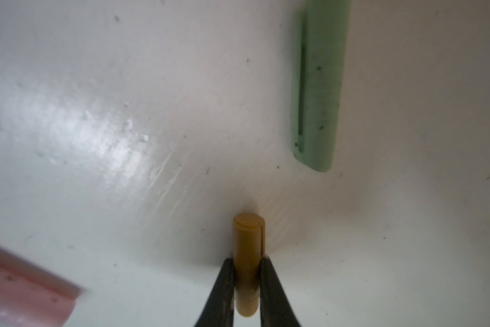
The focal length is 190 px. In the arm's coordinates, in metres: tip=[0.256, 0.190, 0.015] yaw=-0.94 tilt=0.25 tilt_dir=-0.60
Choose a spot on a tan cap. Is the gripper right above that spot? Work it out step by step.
Tan cap: pixel (247, 239)
Spot straight below the gripper: (242, 259)
Error right in the picture ≈ -0.001 m
Error up in the picture ≈ 0.023 m
Picture right, in the arm's axes = (cos(yaw), sin(yaw)) = (cos(-0.94), sin(-0.94)) = (0.590, -0.808)
Picture up, in the arm's axes = (-sin(yaw), cos(yaw)) = (0.808, 0.590)
Move = error right × picture right + error up × picture up = -0.001 × (0.590, -0.808) + 0.023 × (0.808, 0.590) = (0.018, 0.014) m
Goal = tip + move = (0.256, 0.190) + (0.018, 0.014) = (0.274, 0.204) m
Length of the move = √(0.018² + 0.014²) = 0.023 m
Lined up (within 0.02 m)? 0.023 ≥ 0.02, so no
